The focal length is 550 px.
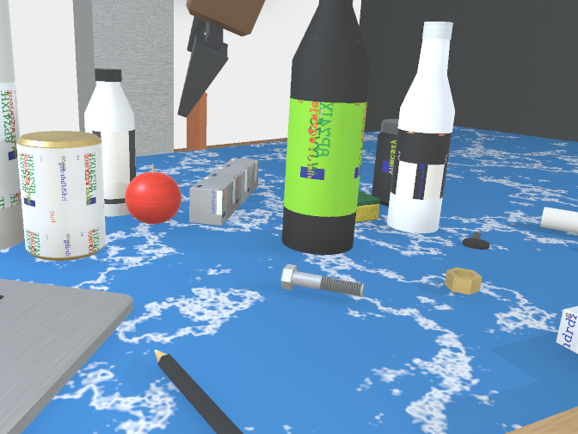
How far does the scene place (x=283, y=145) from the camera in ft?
3.878

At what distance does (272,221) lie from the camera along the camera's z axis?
2.126ft

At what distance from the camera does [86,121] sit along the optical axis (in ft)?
1.992

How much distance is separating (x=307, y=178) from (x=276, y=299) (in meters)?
0.139

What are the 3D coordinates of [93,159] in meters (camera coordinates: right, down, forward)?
(-0.177, -0.052, 0.485)

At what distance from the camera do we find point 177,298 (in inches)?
17.09

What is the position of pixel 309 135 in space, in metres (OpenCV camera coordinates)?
(0.019, -0.077, 0.521)

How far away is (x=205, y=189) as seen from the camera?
61.1 cm

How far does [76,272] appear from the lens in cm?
47.0

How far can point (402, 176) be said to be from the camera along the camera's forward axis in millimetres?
631

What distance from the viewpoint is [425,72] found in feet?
1.984

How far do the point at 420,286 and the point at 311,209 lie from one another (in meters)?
0.126

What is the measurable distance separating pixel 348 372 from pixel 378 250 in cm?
24.1

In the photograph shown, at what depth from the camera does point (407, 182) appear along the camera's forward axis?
627 millimetres

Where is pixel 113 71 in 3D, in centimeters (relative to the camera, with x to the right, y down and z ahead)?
(-19.5, -16.3, 59.9)
